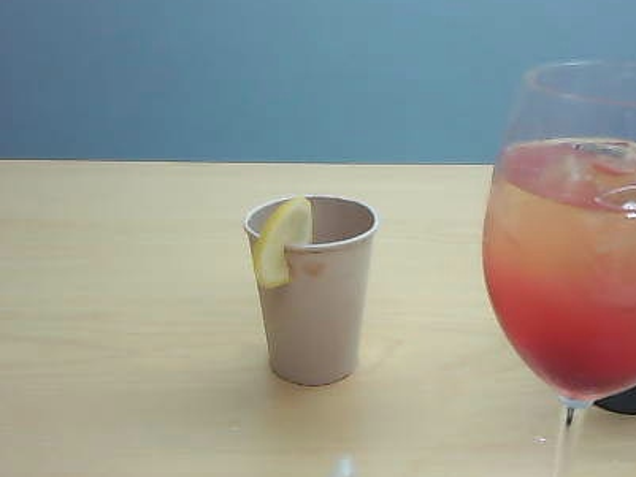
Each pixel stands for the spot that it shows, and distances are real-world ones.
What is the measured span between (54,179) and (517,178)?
625mm

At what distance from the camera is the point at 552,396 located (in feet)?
1.315

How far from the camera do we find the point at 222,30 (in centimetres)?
75.2

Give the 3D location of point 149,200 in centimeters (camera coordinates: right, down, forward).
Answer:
(-15.9, -3.6, 69.4)

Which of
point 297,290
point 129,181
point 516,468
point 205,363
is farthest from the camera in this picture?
point 129,181

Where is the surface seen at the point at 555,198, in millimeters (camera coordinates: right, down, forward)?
(69, -11, 205)

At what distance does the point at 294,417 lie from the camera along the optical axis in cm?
38.9

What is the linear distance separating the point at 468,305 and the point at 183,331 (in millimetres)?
196

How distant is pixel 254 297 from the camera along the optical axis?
20.29 inches

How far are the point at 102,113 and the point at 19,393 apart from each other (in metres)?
0.445

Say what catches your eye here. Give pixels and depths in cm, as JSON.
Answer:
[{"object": "lemon slice", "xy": [283, 241], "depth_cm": 36.8}, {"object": "beige paper cup", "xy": [314, 306], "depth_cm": 38.6}, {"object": "goblet", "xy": [613, 274], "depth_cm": 20.0}]

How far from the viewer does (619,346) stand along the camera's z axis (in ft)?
0.695

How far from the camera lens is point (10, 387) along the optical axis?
418 millimetres

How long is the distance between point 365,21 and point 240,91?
0.495 feet

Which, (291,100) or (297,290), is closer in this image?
(297,290)

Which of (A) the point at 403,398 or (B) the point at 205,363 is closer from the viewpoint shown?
(A) the point at 403,398

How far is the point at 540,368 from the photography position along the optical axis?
9.34 inches

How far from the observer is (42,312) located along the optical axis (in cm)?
49.7
